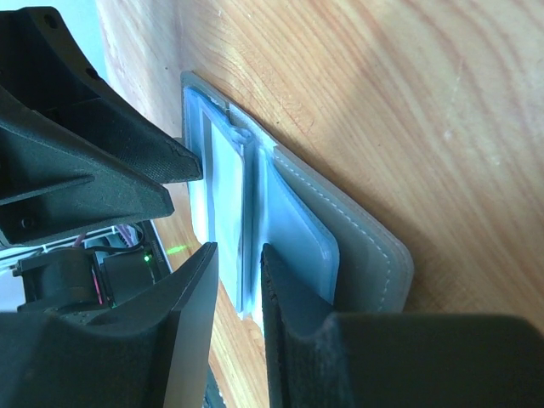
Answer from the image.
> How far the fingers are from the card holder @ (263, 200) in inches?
1.0 inches
